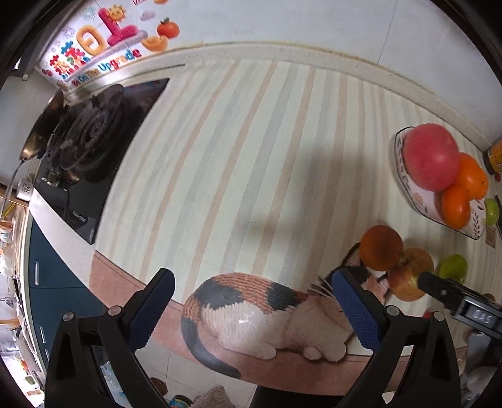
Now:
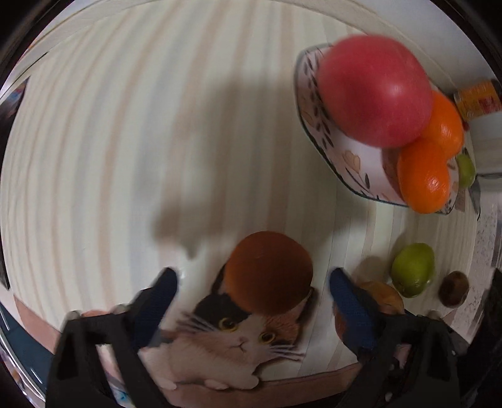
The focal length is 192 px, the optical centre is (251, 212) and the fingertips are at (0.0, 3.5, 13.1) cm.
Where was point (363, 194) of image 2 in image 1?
[424, 214]
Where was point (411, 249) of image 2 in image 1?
[451, 258]
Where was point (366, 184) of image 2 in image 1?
[425, 211]
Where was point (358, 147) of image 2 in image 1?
[421, 191]
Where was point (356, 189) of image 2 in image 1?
[421, 212]
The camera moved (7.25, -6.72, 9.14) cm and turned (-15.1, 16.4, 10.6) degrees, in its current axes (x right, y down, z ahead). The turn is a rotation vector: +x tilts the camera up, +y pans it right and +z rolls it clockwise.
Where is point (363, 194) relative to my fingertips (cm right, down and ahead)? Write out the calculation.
Match in image 1: (424, 214)
Lens distortion: too large to triangulate
Depth by eye ≈ 12.9 cm
Right of the camera ≈ 8.5 cm
Down from the camera ≈ -1.4 cm
Offset = (right, down, depth) - fingertips = (8.5, -1.4, 12.9) - (0.0, 3.5, 13.1) = (8.5, -4.9, -0.2) cm
Between the fingers? no
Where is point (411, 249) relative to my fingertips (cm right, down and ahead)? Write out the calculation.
Match in image 1: (451, 258)
Lens distortion: noticeable, but triangulation still works here
Without the rotation = (451, 258) rotated by (15.1, -16.4, -10.6) degrees = (360, 177)
Parallax in y = 177 - 249 = -72 px
Pixels from centre = 177 - 212 = -35 px
Depth = (focal length * move down - pixels from centre * move ahead) / parallax = (192 * (-6.72) - (-35) * 9.14) / (-72) = (-1290.24 - (-319.9)) / (-72) = -970.34 / (-72) = 13.5 cm
Right of the camera ≈ 15.5 cm
Down from the camera ≈ 3.6 cm
Offset = (right, down, depth) - fingertips = (15.5, 3.6, 13.5) - (0.0, 3.5, 13.1) = (15.5, 0.1, 0.4) cm
Between the fingers? no
